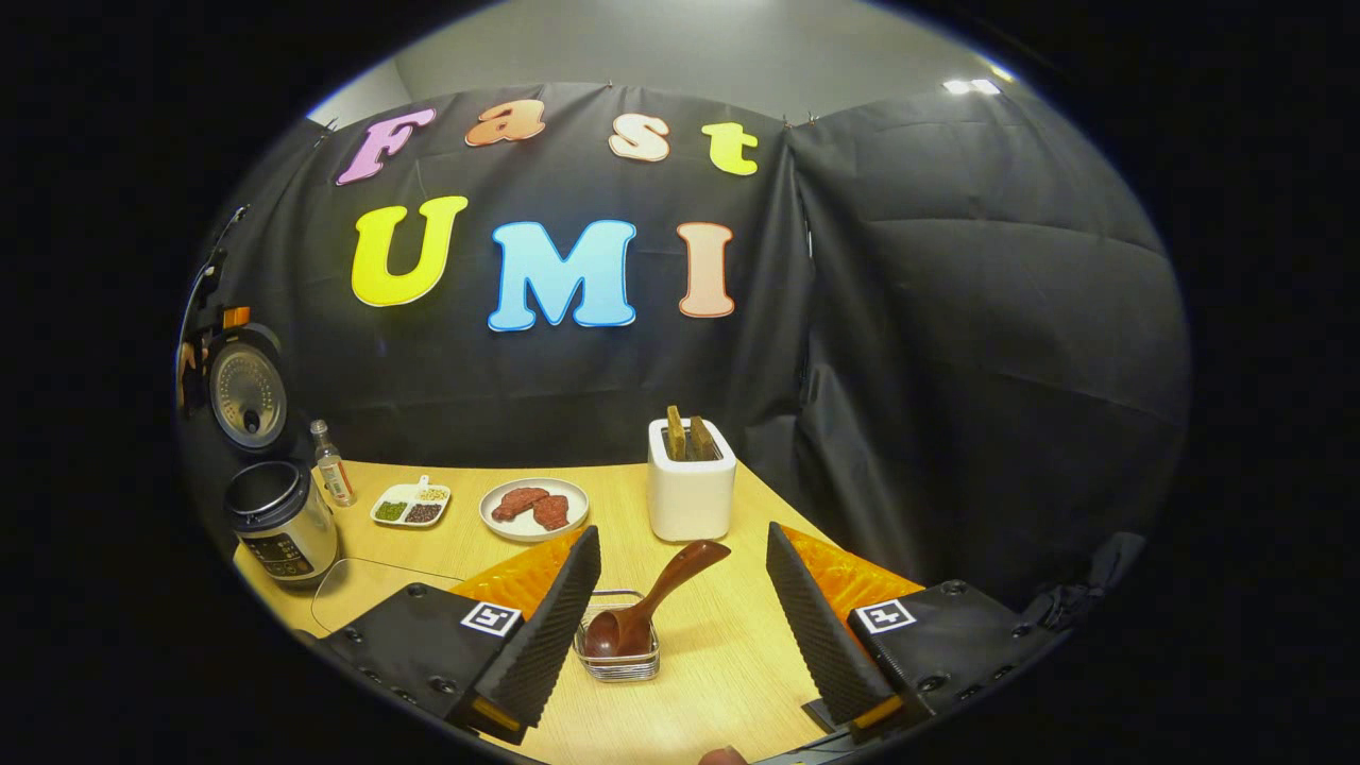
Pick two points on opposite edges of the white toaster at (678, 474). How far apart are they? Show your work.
Real size ≈ 12.0 cm
Edges: (648, 474), (735, 474)
Apparent size = 735 - 648 = 87 px
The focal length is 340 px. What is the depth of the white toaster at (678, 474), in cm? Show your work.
Depth = focal length * real size / apparent size = 340 * 12.0 / 87 = 46.9 cm
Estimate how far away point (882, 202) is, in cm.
65.7
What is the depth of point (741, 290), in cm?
91.8
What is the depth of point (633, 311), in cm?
83.1
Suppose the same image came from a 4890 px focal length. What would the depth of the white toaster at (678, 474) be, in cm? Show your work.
Depth = focal length * real size / apparent size = 4890 * 12.0 / 87 = 674.5 cm
